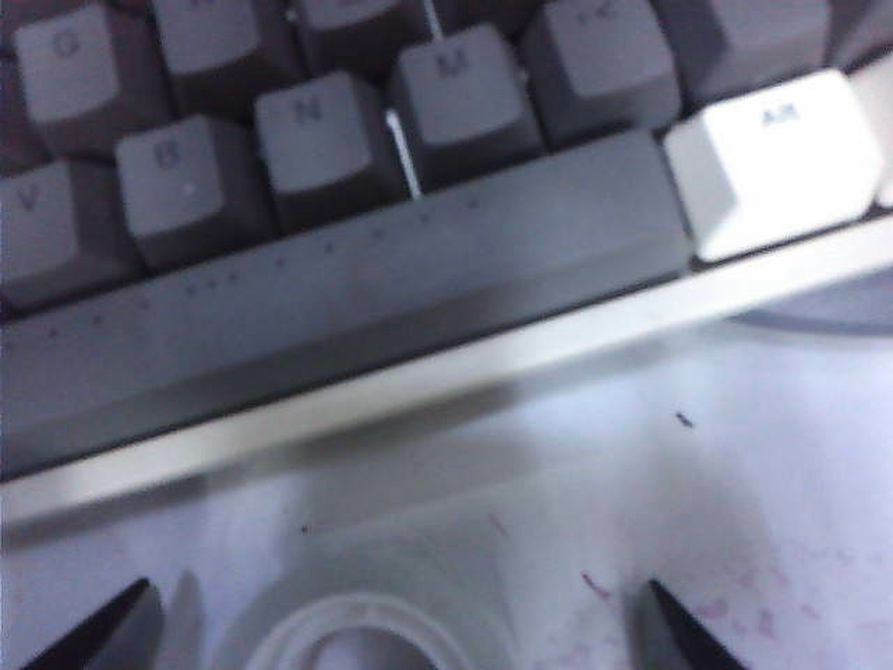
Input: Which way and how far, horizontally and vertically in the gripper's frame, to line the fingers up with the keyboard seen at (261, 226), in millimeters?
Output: Aligning the claw with the keyboard seen at (261, 226) in the gripper's frame takes 17 millimetres to the left and 51 millimetres up.
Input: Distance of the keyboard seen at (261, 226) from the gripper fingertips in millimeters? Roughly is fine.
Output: The keyboard seen at (261, 226) is located 56 millimetres from the end effector's fingertips.
